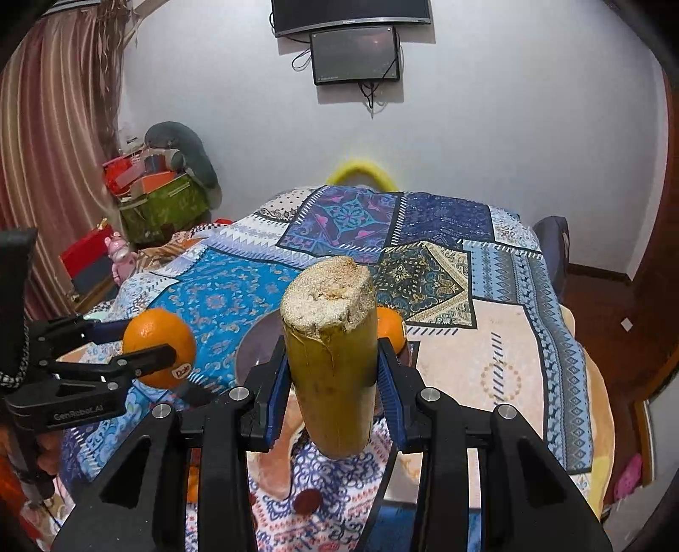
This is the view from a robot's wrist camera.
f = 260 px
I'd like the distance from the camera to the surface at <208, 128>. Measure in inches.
49.4 in
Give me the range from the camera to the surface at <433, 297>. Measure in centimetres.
37.1 cm
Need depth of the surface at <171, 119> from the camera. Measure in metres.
1.240 m
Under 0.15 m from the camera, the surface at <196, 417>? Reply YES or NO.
YES
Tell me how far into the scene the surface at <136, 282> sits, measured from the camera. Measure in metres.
0.381 m
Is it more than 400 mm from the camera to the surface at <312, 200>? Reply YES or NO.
YES
